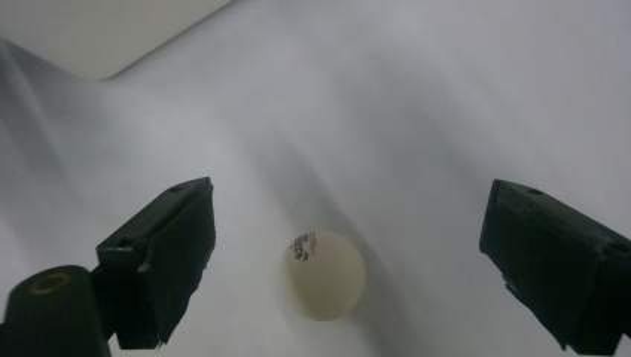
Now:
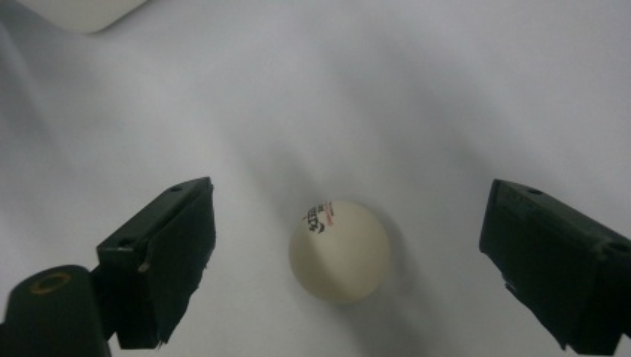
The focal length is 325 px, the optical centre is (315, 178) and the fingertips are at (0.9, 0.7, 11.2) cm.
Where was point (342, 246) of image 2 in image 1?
[324, 272]
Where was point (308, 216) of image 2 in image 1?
[295, 245]
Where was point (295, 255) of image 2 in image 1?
[283, 277]
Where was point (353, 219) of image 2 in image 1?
[333, 247]
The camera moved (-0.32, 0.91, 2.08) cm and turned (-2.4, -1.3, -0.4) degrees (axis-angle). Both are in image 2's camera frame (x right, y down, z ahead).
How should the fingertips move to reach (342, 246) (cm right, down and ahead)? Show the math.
Same point in image 1: (324, 272)
Lens distortion: small
Without the rotation = (324, 272) rotated by (2.4, 1.3, 0.4) degrees = (331, 258)
Parallax in y = 258 − 246 = 12 px
Pixels from centre = 258 − 178 = 80 px
Depth = (focal length × move down − pixels from centre × move ahead) / parallax = (325 × 0.91 − 80 × 2.08) / 12 = (295.75 − 166.4) / 12 = 129.35 / 12 = 10.8 cm
Right of the camera = (x − centre x) × depth / focal length = (342 − 315) × 10.8 / 325 = 0.9 cm
Down from the camera = (y − centre y) × depth / focal length = (246 − 178) × 10.8 / 325 = 2.3 cm
From the fingertips = (right, down, depth) − fingertips = (0.9, 2.3, 10.8) − (0.9, 0.7, 11.2) = (0.0, 1.6, -0.4) cm
Would the fingertips close on that exact spot? maybe
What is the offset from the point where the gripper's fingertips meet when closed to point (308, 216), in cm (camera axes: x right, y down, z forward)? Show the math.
Same point in image 1: (295, 245)
Lens distortion: small
Without the rotation = (295, 245) rotated by (2.4, 1.3, 0.4) degrees = (302, 231)
Parallax in y = 231 − 216 = 15 px
Pixels from centre = 231 − 178 = 53 px
Depth = (focal length × move down − pixels from centre × move ahead) / parallax = (325 × 0.91 − 53 × 2.08) / 15 = (295.75 − 110.24) / 15 = 185.51 / 15 = 12.4 cm
Right of the camera = (x − centre x) × depth / focal length = (308 − 315) × 12.4 / 325 = -0.3 cm
Down from the camera = (y − centre y) × depth / focal length = (216 − 178) × 12.4 / 325 = 1.4 cm
From the fingertips = (right, down, depth) − fingertips = (-0.3, 1.4, 12.4) − (0.9, 0.7, 11.2) = (-1.2, 0.7, 1.2) cm
Would the fingertips close on that exact spot? maybe
